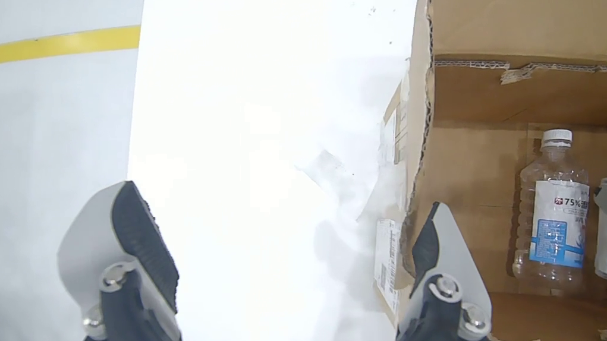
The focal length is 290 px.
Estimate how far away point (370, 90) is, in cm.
39.5
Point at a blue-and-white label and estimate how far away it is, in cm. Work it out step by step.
Position in the image: (557, 241)
Edge pixels: (556, 264), (563, 180)
Span in the image = sqrt((563 - 556)**2 + (264 - 180)**2) = 84 px
Physical span ~ 9.2 cm
Depth = focal length * physical span / span in the image = 290 * 9.2 / 84 = 31.8 cm
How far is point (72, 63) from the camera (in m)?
1.174
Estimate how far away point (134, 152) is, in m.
0.445
